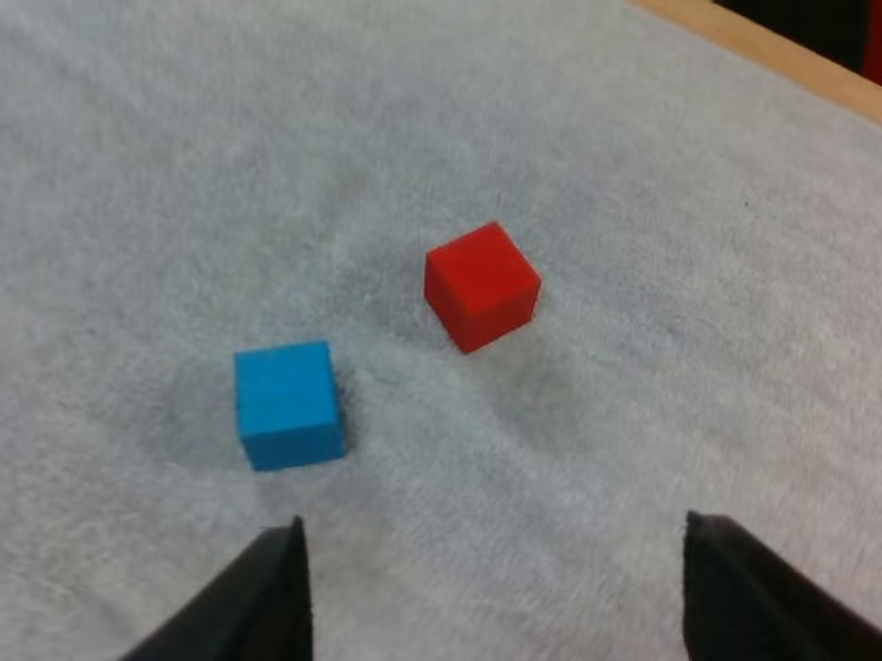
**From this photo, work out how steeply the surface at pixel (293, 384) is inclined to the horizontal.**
2 degrees

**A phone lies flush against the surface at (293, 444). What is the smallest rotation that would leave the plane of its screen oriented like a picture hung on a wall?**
0 degrees

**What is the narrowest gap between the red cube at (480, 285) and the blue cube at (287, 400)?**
5.8cm

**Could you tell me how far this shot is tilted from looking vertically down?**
30 degrees

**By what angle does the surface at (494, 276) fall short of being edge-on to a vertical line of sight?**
89 degrees

